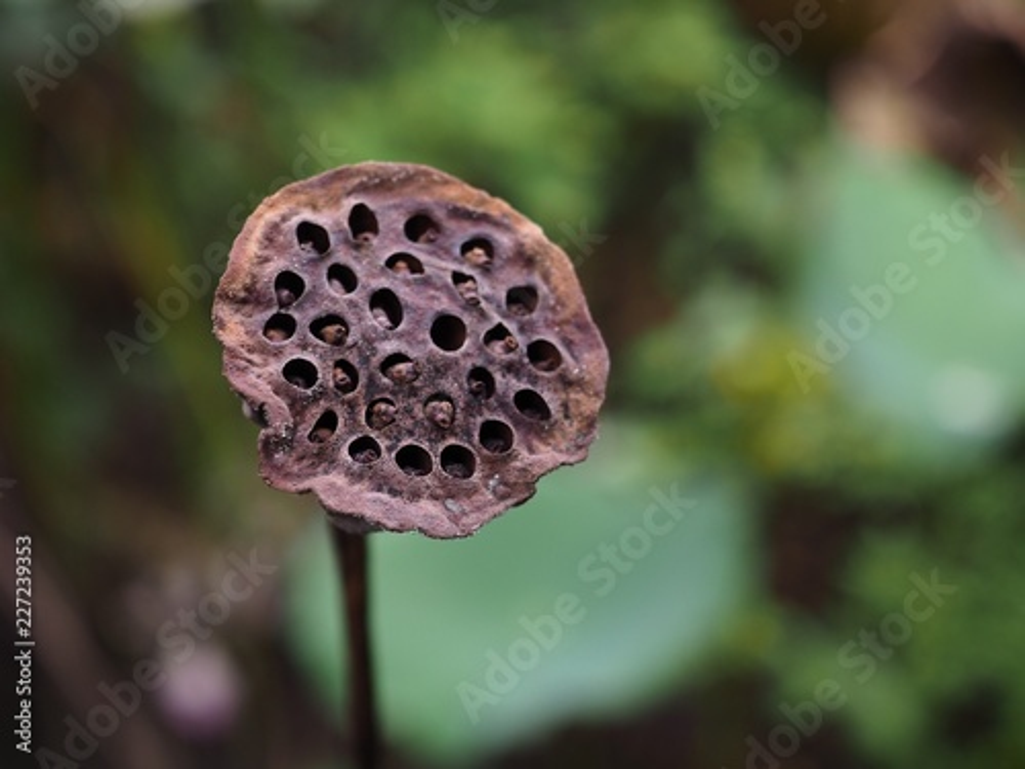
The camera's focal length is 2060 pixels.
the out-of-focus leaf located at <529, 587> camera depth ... 4 ft
